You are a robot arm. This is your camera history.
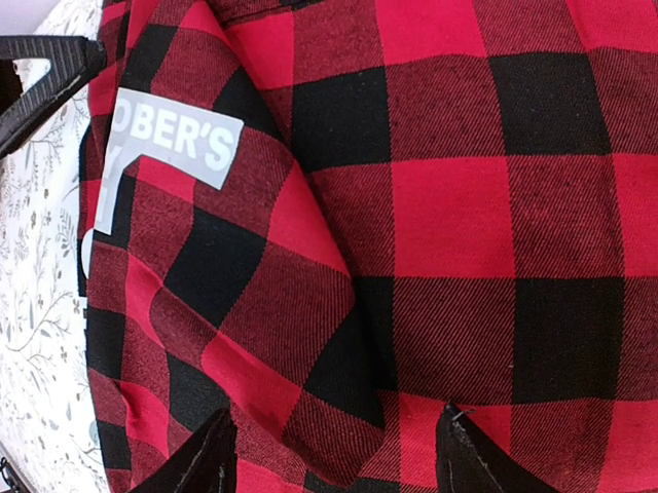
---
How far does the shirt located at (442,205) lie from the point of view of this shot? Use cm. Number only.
10.8

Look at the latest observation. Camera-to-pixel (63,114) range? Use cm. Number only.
23.5

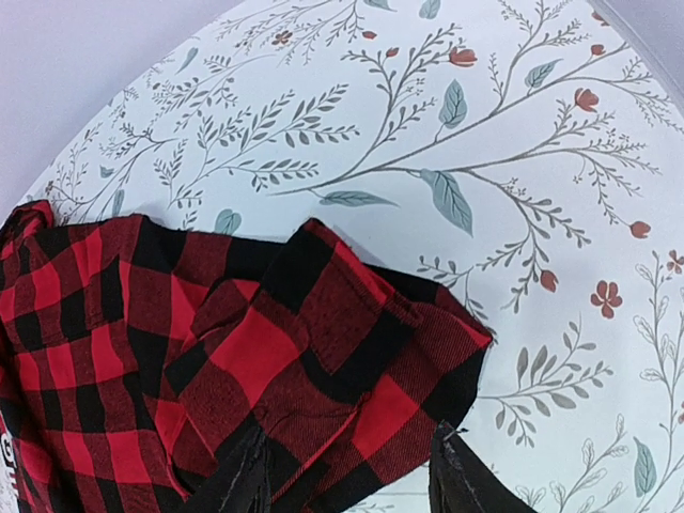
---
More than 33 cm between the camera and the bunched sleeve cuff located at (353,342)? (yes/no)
No.

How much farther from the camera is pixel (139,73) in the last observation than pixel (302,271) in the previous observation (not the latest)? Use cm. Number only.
17.6

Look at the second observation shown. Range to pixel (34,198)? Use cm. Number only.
31.5

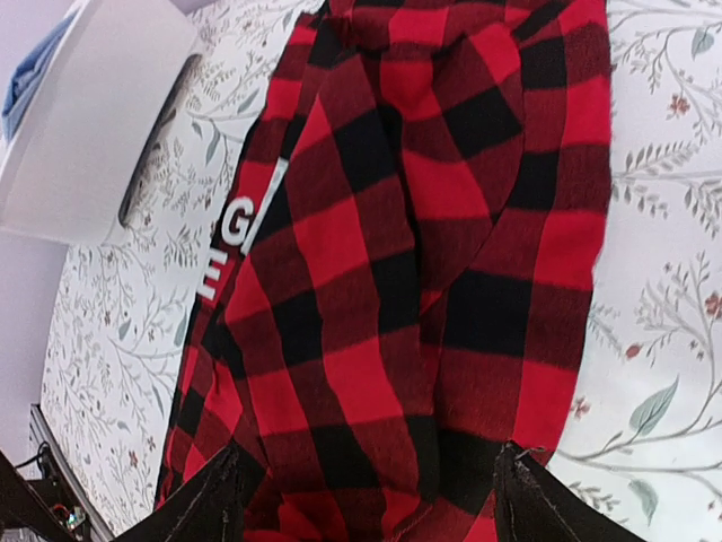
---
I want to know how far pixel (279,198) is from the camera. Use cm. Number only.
21.8

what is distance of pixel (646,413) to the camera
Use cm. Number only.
13.9

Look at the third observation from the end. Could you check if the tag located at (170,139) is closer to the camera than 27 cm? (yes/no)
Yes.

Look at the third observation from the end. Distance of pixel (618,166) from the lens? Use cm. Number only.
8.4

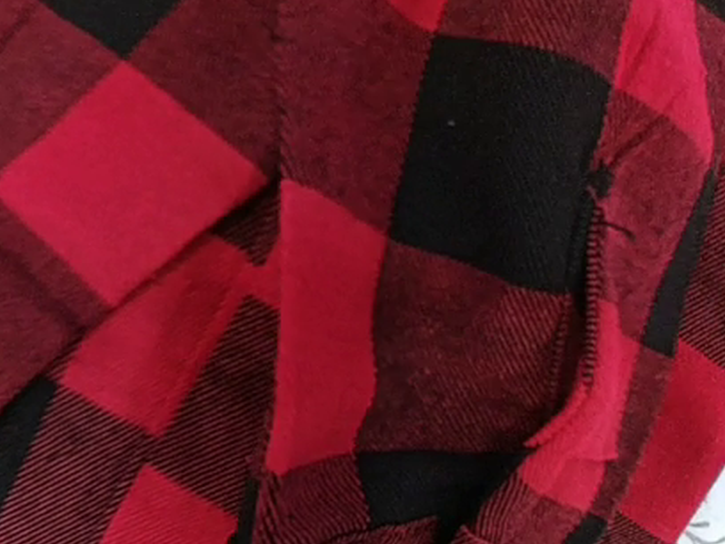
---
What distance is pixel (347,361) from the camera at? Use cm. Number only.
9.7

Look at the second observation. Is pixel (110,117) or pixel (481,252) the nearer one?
pixel (481,252)

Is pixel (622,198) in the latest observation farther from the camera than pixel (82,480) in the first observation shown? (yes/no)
No.

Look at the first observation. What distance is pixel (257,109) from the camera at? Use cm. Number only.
12.1

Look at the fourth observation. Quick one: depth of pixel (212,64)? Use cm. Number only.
10.5

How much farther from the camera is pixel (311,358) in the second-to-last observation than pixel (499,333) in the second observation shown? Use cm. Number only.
5.1

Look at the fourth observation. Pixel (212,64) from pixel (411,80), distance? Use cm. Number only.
3.6

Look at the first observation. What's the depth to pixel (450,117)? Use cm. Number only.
10.7

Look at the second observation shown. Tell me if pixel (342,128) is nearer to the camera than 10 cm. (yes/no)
No.

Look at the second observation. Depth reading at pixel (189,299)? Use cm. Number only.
19.6

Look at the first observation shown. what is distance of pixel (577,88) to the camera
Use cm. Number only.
9.0

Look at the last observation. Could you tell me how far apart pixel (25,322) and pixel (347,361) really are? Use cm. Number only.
6.0

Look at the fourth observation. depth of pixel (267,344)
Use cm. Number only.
11.2

